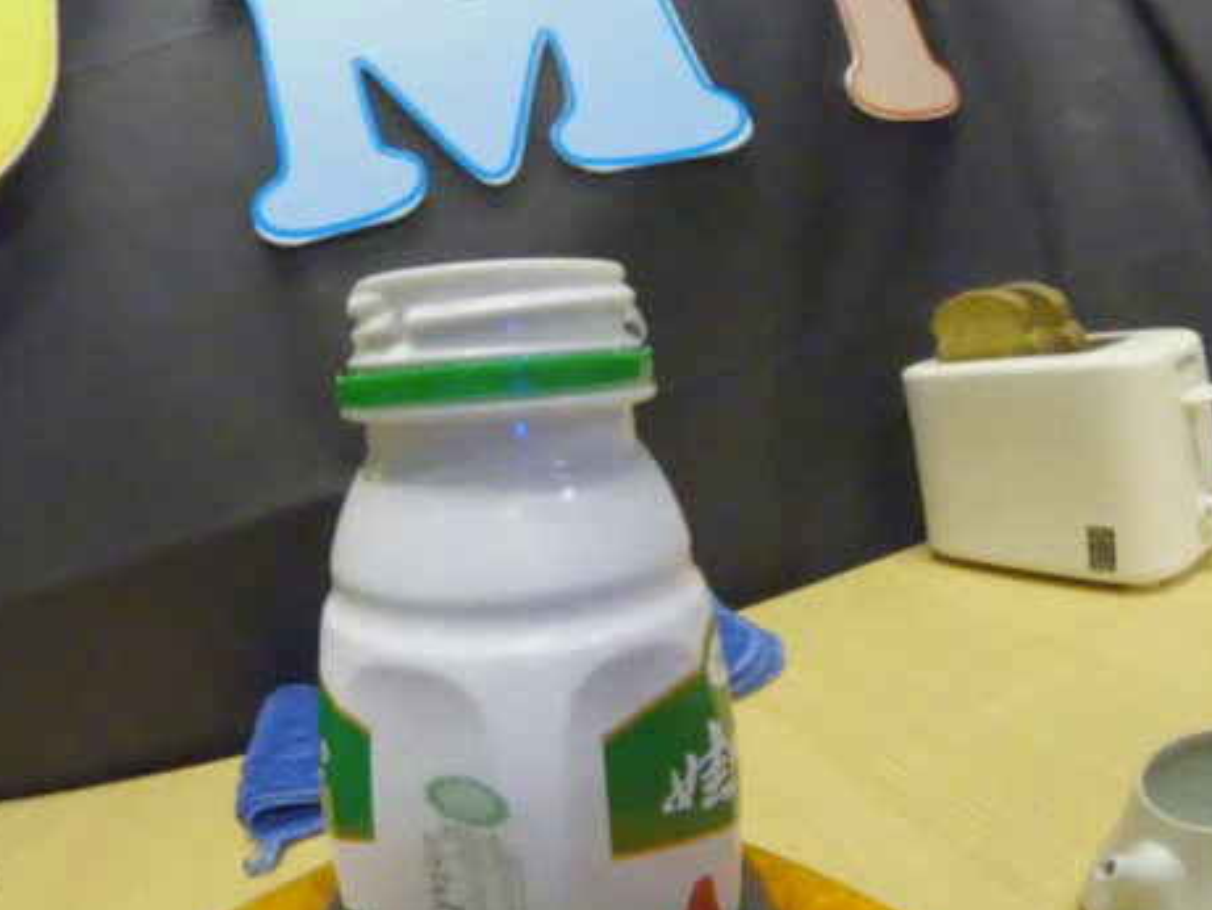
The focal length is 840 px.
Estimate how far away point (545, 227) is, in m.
0.574
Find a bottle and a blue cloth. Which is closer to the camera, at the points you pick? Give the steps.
Bottle: pixel (521, 669), depth ≈ 8.6 cm
Blue cloth: pixel (277, 779), depth ≈ 45.2 cm
Compare the depths: 8.6 < 45.2
Closer: bottle
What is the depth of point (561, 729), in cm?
8.7
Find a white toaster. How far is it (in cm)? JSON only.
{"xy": [1071, 485], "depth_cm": 48.4}
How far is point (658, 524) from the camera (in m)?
0.096
